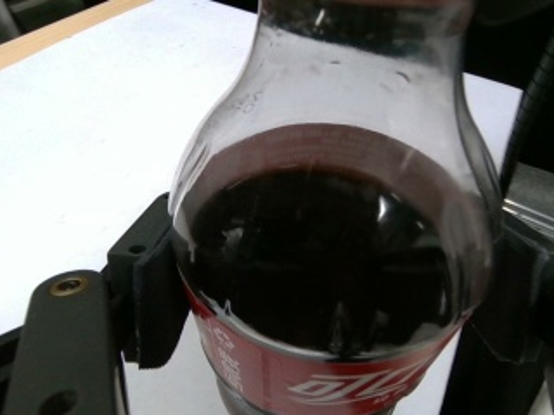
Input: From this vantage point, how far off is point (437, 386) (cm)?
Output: Its depth is about 20.4 centimetres.
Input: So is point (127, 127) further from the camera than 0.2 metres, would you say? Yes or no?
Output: Yes.
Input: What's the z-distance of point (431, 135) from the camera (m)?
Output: Roughly 0.064 metres.
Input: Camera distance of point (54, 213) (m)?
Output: Depth: 0.281 metres.
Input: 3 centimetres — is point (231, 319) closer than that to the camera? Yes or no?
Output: No.
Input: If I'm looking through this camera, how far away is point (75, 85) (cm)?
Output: It's about 38.9 centimetres away.
